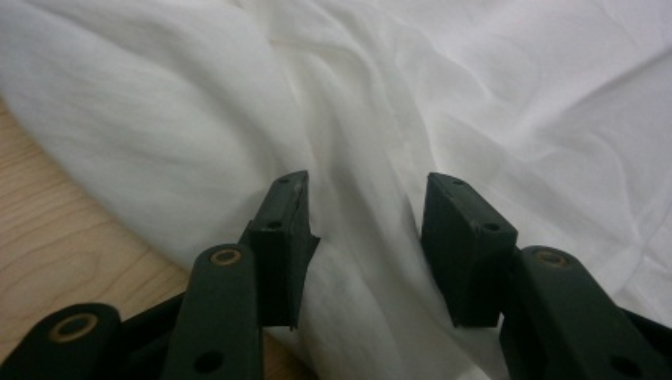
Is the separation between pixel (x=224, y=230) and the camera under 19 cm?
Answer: yep
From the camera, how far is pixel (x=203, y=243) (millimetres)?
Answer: approx. 98 mm
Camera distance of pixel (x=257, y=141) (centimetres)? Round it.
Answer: approx. 11 cm
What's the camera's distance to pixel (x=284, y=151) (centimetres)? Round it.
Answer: approx. 11 cm
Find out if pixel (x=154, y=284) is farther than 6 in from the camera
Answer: nope
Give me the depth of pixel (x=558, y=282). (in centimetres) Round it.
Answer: approx. 6 cm
